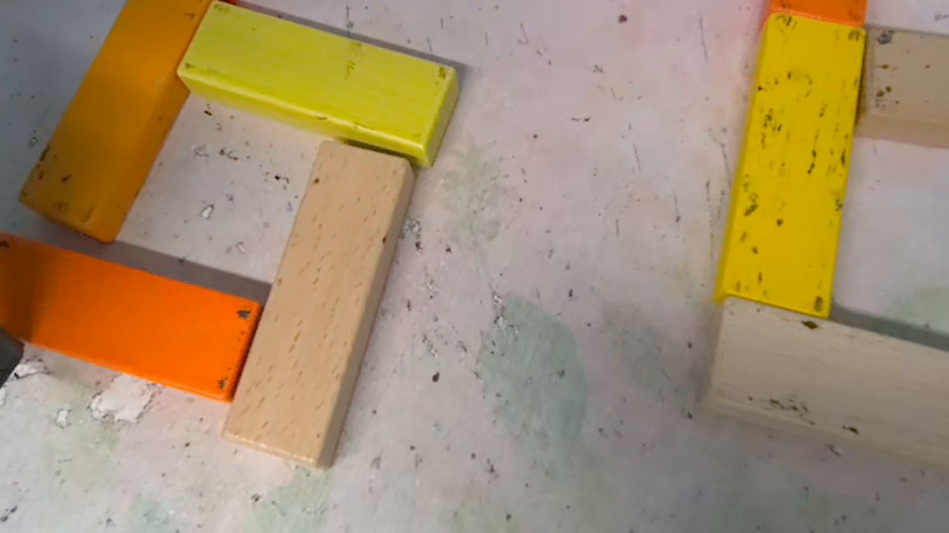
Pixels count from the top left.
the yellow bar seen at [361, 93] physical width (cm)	3.2
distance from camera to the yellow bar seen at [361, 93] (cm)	23.6
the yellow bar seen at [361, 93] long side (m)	0.092
